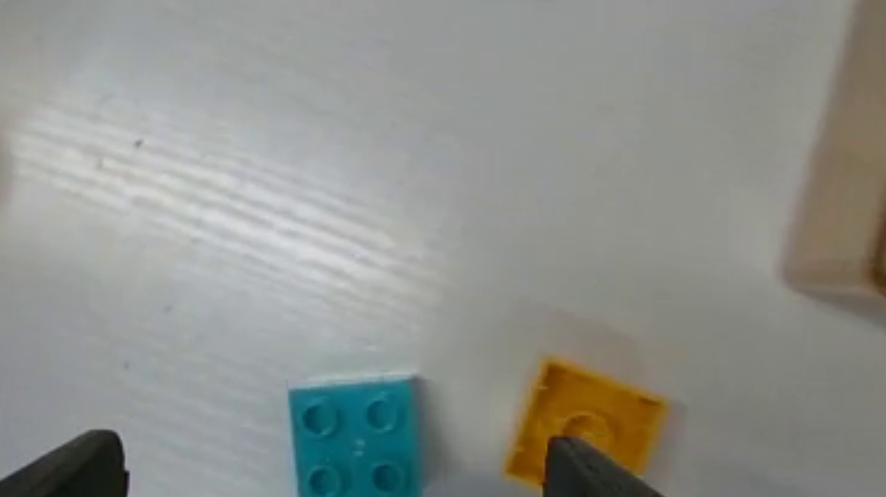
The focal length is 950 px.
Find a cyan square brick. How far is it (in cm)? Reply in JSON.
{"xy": [356, 442], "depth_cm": 23.9}
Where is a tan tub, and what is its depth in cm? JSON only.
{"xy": [858, 174], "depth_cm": 24.1}
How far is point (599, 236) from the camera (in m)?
0.249
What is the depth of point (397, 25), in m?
0.254
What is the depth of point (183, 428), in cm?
26.3
